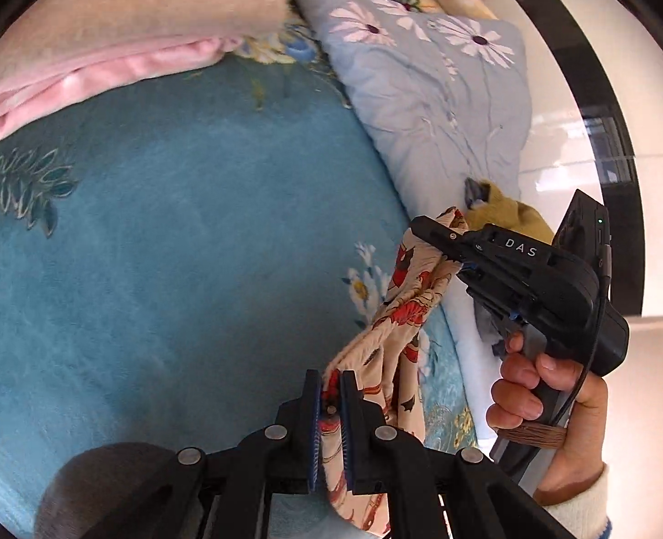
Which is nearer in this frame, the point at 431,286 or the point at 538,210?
the point at 431,286

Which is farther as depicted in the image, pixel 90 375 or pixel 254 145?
pixel 254 145

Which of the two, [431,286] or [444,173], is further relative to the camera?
[444,173]

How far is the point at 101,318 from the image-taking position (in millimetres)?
147

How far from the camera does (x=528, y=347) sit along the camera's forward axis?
0.15 m

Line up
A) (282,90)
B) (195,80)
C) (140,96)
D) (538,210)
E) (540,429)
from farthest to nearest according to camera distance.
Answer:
(538,210), (282,90), (195,80), (140,96), (540,429)

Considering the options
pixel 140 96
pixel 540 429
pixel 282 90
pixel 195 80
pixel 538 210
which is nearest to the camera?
pixel 540 429

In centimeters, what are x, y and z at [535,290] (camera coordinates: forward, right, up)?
(12.4, 11.2, -0.8)

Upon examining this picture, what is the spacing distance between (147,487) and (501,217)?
0.57m

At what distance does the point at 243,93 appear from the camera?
0.837ft

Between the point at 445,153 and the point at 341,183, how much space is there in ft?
0.89

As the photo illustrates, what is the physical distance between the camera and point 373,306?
332mm

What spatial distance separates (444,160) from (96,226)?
0.51 metres

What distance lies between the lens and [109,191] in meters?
0.16

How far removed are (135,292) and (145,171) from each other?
0.322 feet

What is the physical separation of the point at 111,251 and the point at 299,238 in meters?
0.17

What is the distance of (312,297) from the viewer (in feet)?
0.89

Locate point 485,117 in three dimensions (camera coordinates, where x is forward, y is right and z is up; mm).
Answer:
(614, 425, 439)

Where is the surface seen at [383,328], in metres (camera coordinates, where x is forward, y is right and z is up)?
(0.149, 0.029, -0.032)

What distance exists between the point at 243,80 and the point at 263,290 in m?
0.24

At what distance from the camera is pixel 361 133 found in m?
0.38

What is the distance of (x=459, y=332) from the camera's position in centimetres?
42.6

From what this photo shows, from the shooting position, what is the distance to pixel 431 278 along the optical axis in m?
0.18
